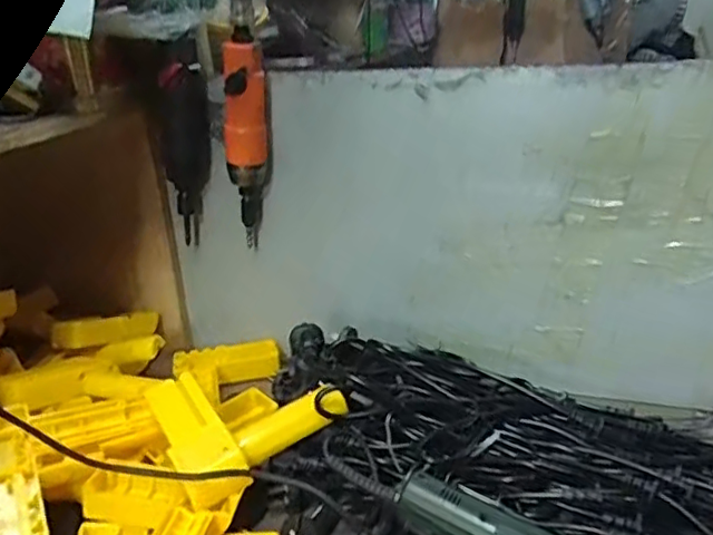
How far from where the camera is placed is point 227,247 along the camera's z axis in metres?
0.739

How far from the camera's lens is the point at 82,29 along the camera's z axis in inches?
20.61

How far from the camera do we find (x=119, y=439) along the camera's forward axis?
21.12 inches

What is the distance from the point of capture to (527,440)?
555 mm

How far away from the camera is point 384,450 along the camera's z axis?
55.0cm

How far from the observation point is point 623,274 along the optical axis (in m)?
0.627

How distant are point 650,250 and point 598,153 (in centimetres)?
10.2

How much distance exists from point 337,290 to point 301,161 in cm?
14.9

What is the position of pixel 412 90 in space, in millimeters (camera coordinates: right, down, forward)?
(53, -167, 622)

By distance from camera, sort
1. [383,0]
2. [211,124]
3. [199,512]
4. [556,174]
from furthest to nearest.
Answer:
[383,0]
[211,124]
[556,174]
[199,512]

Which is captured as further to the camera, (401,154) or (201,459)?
(401,154)

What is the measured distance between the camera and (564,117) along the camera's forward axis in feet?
1.934

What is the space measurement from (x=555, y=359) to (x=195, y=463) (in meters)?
0.378

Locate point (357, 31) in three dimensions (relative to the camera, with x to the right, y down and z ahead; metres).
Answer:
(0.001, -0.454, 1.266)

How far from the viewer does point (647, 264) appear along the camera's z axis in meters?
0.616

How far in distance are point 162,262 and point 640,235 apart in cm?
51.8

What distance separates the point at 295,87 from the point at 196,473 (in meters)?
0.370

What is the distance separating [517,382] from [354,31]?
0.892m

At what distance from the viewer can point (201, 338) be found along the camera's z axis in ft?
2.651

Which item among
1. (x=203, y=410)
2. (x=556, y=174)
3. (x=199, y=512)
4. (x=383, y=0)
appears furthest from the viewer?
(x=383, y=0)

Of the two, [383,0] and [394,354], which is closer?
[394,354]

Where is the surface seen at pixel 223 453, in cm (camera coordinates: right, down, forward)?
(-10.1, 14.1, 50.0)

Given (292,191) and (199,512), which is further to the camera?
(292,191)
